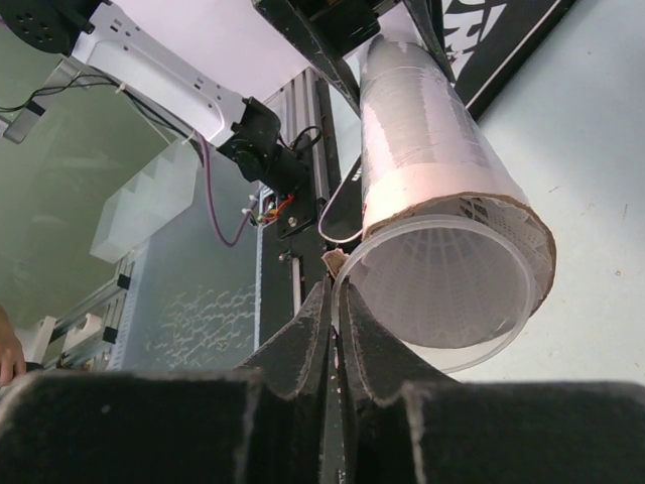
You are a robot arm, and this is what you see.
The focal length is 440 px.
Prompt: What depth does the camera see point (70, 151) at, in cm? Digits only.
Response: 166.3

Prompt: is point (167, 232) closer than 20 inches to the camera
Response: no

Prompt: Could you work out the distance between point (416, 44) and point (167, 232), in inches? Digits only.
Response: 28.9

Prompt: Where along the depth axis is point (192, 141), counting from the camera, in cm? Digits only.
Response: 95.5

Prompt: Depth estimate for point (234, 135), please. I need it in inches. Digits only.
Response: 22.7

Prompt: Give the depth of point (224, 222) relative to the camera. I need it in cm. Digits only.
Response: 78.6

